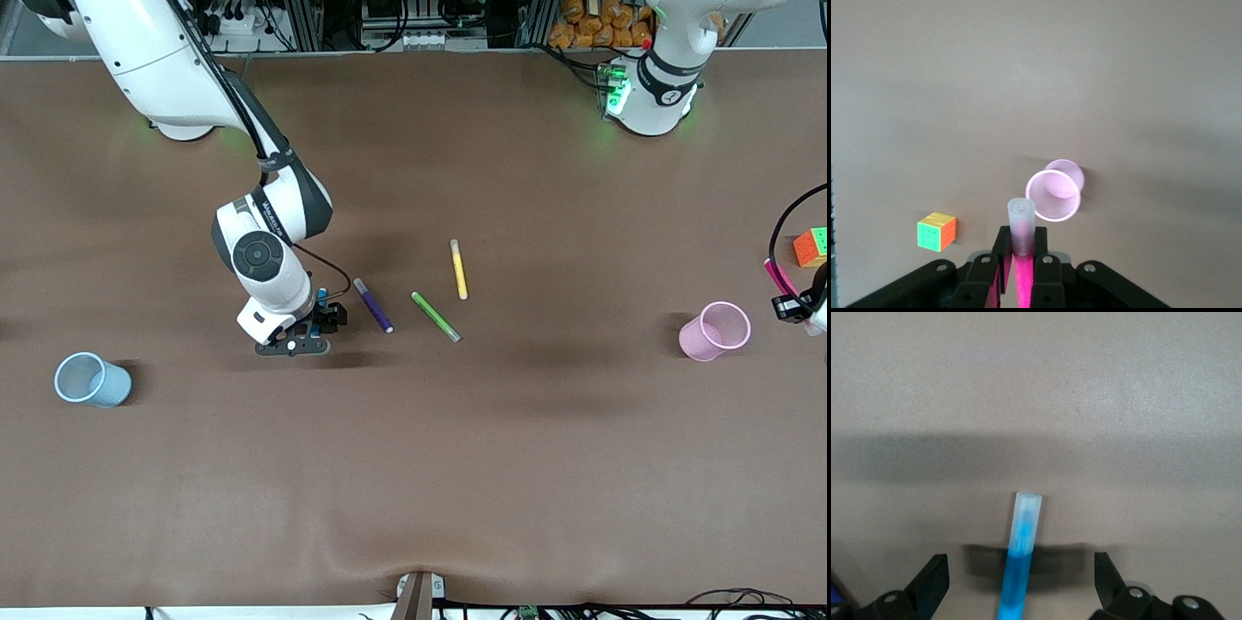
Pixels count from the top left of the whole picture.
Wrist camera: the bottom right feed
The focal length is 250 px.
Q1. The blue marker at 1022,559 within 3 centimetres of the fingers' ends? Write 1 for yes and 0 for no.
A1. 1

